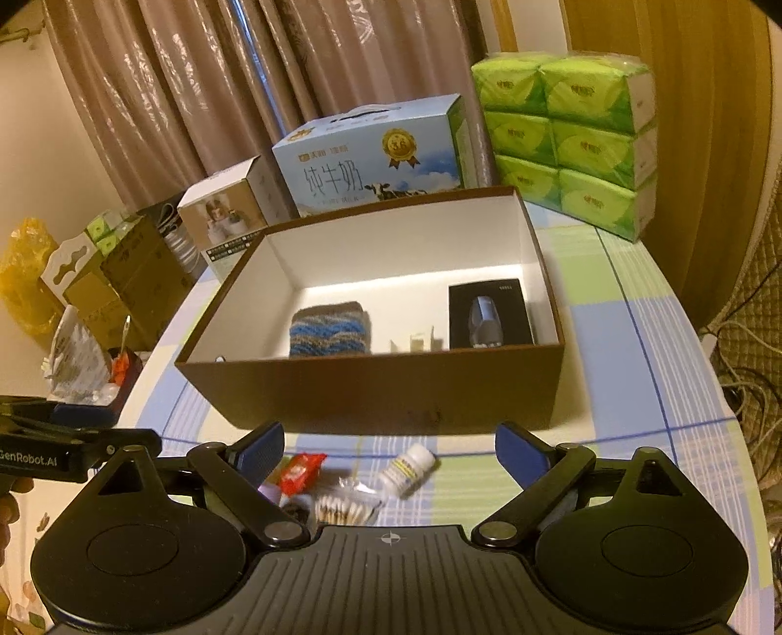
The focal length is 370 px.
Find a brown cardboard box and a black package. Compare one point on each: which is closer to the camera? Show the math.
Brown cardboard box: pixel (392, 256), depth ≈ 48.2 cm
Black package: pixel (487, 314), depth ≈ 35.3 cm
Comparison: 35.3 < 48.2
Closer to the camera: black package
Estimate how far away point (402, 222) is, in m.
0.44
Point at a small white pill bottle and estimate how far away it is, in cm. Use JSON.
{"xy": [411, 466], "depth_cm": 29.6}
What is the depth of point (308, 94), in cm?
114.1
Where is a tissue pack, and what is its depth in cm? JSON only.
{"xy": [623, 159], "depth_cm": 35.6}
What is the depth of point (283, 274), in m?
0.53
